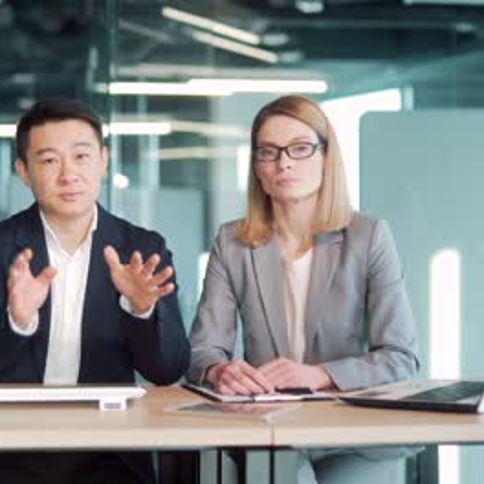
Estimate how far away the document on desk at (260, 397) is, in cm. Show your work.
Edge pixels: (187, 390), (335, 397)
Physical size: about 27.8 cm
Size in pixels = sqrt((335 - 187)^2 + (397 - 390)^2) = 148 px
Focal length: about 1280 px
Distance = focal length * physical size / size in pixels = 1280 * 27.8 / 148 = 240.4 cm
